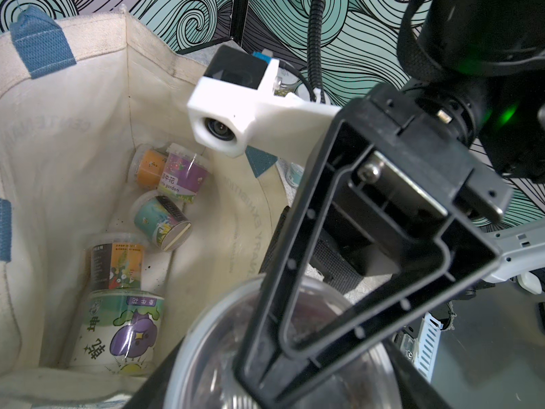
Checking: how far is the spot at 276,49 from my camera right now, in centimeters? 70.2 centimeters
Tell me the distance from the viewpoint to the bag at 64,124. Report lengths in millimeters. 243 millimeters
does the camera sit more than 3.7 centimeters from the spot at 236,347 Yes
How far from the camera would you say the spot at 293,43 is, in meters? 0.662 meters
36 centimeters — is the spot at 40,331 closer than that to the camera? Yes
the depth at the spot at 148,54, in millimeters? 250 millimeters
